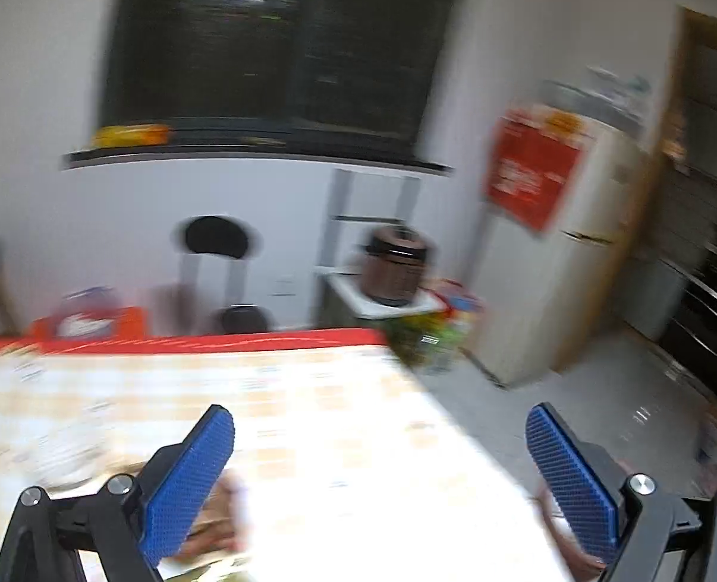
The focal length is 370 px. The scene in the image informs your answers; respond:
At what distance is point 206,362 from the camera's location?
1.750 feet

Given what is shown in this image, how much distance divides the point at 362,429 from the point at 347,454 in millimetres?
50

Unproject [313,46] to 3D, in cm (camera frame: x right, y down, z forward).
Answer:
(-19.1, -95.4, 119.0)

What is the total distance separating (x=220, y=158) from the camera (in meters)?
1.152

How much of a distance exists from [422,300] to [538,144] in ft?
2.886

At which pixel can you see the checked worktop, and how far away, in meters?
[322, 414], 0.492 meters

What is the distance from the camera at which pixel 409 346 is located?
1654 millimetres

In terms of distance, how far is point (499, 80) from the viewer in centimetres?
146.7

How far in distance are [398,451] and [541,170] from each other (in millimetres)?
1418

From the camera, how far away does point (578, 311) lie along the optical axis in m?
1.684

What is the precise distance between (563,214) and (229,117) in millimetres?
1377

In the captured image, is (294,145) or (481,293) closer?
(294,145)

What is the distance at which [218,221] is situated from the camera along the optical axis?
966 millimetres

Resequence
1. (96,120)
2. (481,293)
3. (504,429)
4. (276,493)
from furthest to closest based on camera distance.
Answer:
1. (481,293)
2. (504,429)
3. (96,120)
4. (276,493)

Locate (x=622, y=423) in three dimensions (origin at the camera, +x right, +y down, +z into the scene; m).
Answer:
(1.504, 0.750, 1.591)

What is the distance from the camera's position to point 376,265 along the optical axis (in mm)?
1312

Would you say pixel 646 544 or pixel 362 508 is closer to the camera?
pixel 646 544

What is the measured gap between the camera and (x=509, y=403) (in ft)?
5.388
